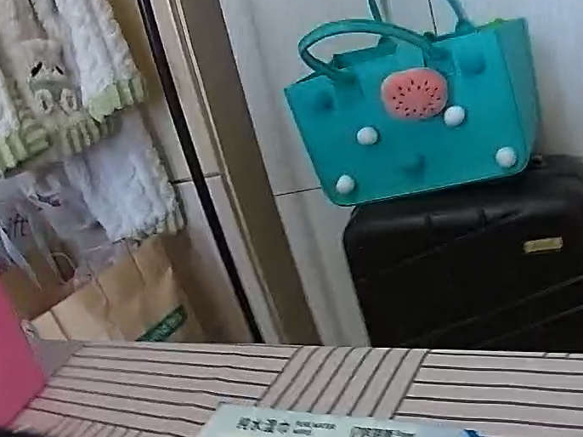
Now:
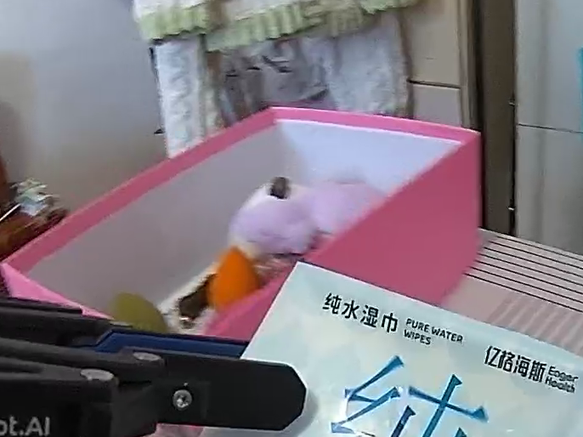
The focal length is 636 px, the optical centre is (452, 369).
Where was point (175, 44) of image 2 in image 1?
out of view
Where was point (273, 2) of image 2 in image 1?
out of view
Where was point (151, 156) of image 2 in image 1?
out of view
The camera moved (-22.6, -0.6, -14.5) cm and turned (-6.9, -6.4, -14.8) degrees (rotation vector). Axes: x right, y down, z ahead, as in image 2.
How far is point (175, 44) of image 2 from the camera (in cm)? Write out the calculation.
Match in image 1: out of view, so can't triangulate
Depth ~ 92.4 cm
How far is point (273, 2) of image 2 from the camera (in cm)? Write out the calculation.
Match in image 1: out of view, so can't triangulate
Depth ~ 95.1 cm
